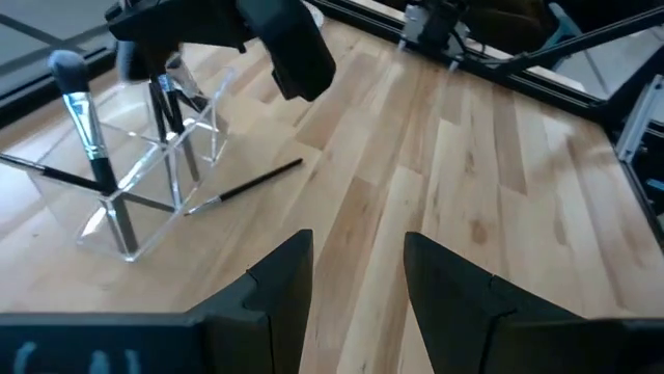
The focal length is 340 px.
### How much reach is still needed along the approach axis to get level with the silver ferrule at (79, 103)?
11.1 cm.

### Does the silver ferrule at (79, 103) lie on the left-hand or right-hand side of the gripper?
Left.

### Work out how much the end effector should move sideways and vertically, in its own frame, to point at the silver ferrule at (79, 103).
Left 16.6 cm and up 3.6 cm.

